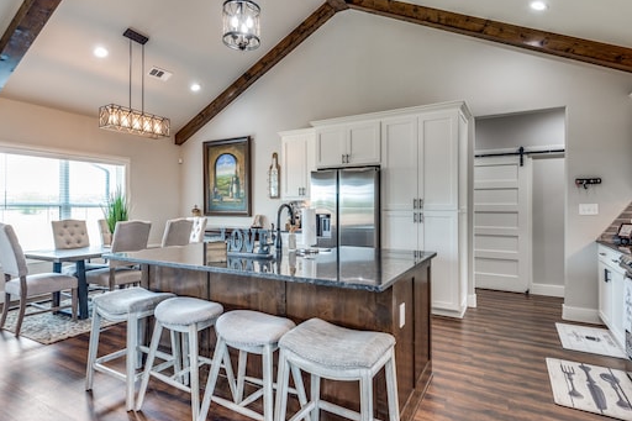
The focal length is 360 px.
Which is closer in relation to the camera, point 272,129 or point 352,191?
point 352,191

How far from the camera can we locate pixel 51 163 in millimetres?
5319

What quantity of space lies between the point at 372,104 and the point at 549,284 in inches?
142

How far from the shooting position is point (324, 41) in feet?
18.2

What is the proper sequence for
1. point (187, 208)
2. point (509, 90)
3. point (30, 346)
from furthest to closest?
point (187, 208)
point (509, 90)
point (30, 346)

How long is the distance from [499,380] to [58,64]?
5.96 m

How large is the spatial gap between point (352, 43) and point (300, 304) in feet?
14.3

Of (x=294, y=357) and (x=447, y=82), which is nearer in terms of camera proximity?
(x=294, y=357)

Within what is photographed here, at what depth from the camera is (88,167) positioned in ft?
19.0

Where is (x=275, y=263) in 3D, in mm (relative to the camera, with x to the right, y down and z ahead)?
(-255, 334, 2239)

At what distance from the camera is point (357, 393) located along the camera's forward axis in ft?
6.53

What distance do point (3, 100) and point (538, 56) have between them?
6789 millimetres

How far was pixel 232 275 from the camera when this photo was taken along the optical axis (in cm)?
243

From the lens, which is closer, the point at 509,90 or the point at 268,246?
the point at 268,246

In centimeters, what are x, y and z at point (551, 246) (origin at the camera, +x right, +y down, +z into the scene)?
(335, 52, 523)

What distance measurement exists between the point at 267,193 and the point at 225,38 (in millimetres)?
3585

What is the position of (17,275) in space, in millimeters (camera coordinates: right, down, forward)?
(-3131, 689, 3668)

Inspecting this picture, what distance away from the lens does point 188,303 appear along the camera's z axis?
225cm

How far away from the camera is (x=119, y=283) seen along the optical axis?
172 inches

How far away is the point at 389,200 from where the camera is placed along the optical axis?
446 cm

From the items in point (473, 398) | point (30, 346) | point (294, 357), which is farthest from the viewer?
point (30, 346)

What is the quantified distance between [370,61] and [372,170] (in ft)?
5.85

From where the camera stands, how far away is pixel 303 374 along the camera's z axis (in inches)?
86.8
